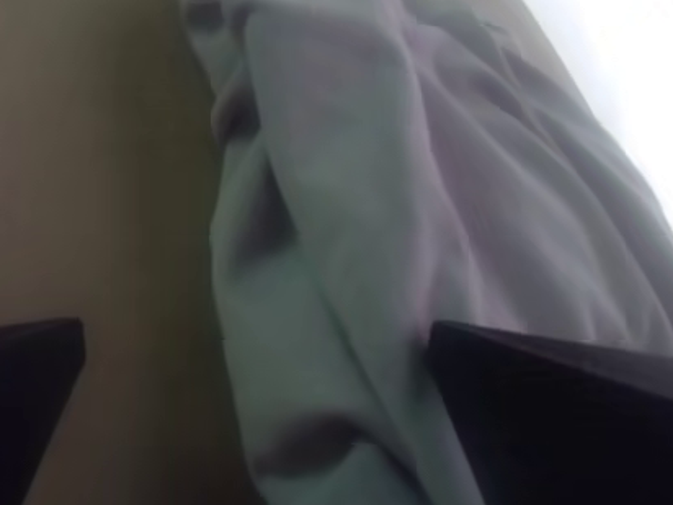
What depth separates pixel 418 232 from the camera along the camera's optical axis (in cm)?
11.6

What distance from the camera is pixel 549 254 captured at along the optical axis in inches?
5.88

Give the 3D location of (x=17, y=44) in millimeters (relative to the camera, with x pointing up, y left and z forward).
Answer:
(63, 98, 145)

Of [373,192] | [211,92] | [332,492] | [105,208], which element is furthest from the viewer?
[211,92]

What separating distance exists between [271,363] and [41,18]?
0.136 metres

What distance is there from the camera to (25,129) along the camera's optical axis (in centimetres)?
13.8

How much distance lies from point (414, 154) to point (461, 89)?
0.076 m

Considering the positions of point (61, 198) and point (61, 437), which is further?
point (61, 198)

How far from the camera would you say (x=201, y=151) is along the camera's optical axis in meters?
0.172

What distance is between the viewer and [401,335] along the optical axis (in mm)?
106

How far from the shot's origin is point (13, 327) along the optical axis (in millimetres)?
82

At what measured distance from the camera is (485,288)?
0.441ft

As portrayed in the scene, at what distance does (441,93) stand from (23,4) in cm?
14.0

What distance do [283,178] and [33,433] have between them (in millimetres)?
72

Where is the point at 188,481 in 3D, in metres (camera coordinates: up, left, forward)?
(-0.059, 0.035, 0.130)

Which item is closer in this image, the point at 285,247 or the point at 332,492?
the point at 332,492

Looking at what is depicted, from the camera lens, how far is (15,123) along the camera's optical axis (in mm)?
137

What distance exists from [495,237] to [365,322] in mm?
55

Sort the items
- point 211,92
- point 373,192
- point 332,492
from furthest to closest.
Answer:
point 211,92 > point 373,192 > point 332,492

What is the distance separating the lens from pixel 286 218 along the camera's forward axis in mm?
123

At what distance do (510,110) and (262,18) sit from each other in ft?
0.335

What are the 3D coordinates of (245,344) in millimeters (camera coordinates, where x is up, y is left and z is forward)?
(-19, 18, 115)
